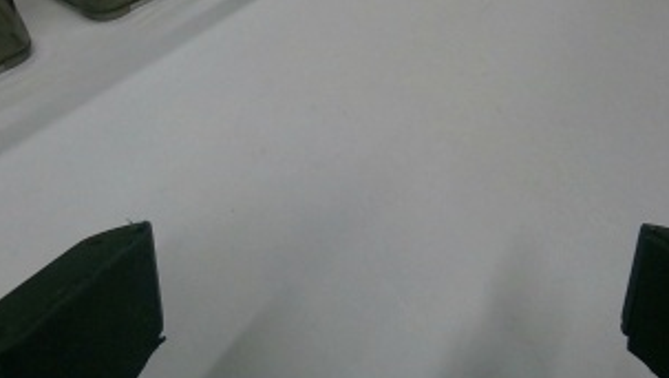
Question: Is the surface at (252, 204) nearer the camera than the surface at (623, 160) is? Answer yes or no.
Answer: Yes.

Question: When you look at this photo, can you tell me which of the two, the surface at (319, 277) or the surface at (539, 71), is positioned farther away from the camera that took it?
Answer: The surface at (539, 71), by depth.

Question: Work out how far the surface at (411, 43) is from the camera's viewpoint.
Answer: Close to 8.0 inches.

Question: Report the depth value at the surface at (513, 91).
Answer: 7.4 inches or so.

